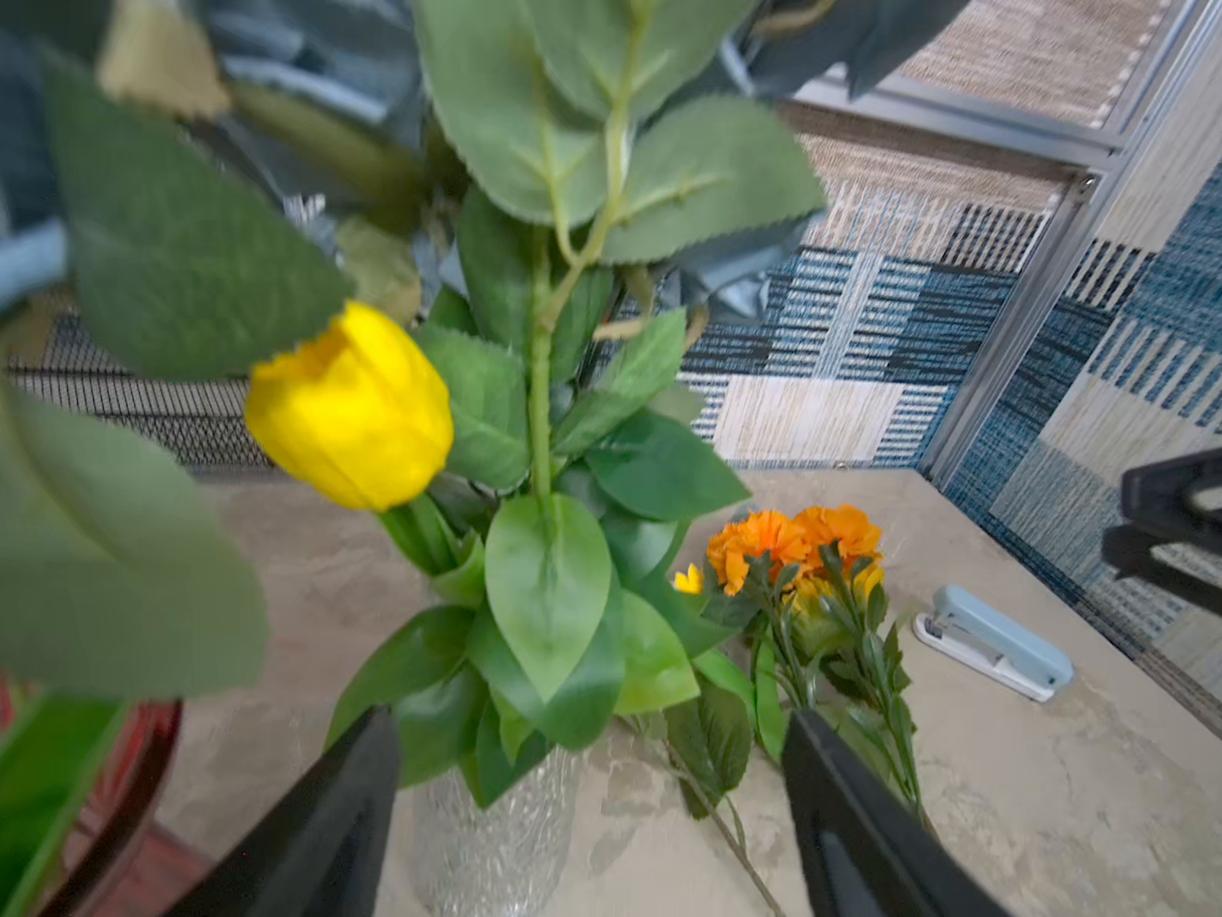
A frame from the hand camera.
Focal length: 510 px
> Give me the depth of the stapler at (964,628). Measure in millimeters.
439 mm, roughly.
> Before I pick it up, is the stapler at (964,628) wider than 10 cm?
no
